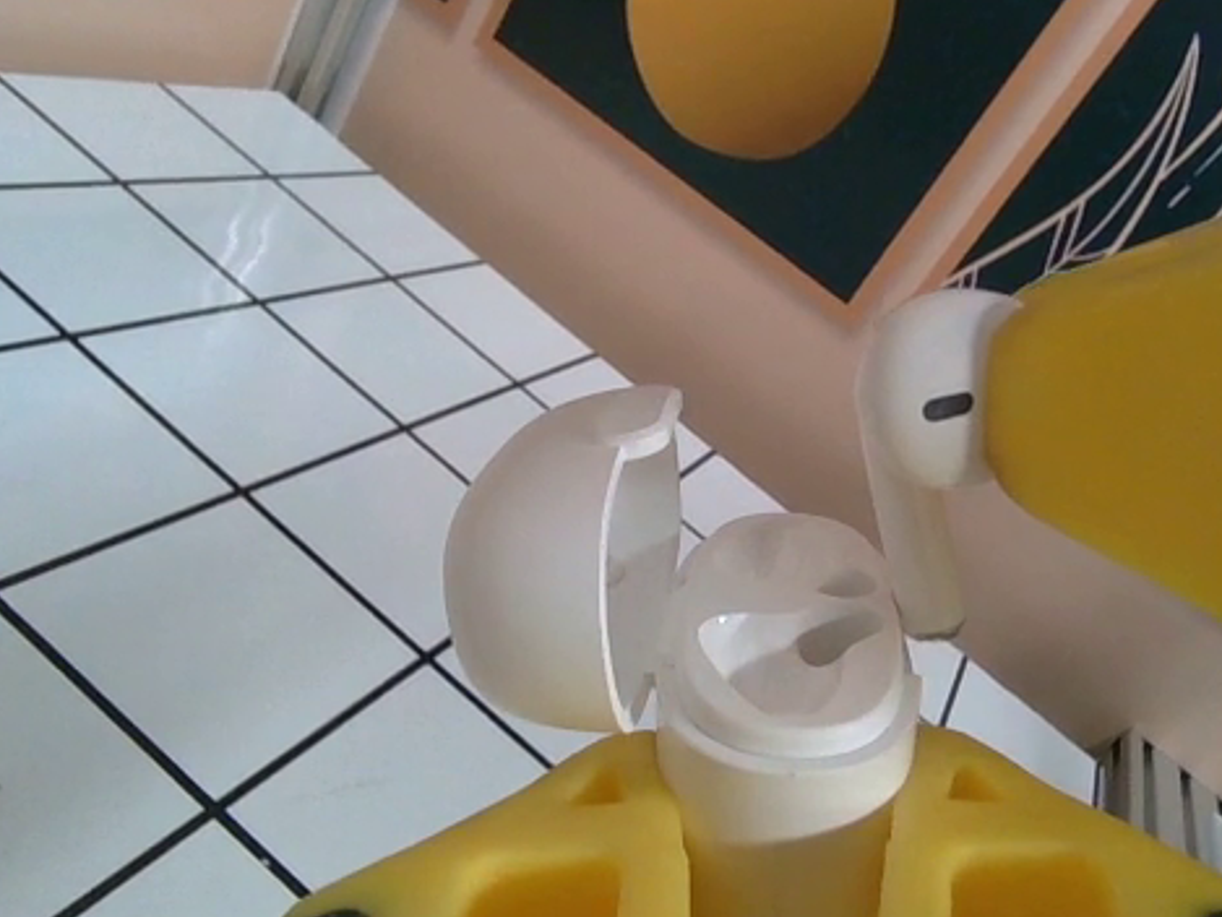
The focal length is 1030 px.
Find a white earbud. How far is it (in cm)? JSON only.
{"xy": [926, 420], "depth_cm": 7.8}
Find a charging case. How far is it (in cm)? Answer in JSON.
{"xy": [772, 795], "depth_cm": 7.3}
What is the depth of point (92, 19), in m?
0.581
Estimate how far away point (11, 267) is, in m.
0.428
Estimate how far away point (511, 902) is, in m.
0.068
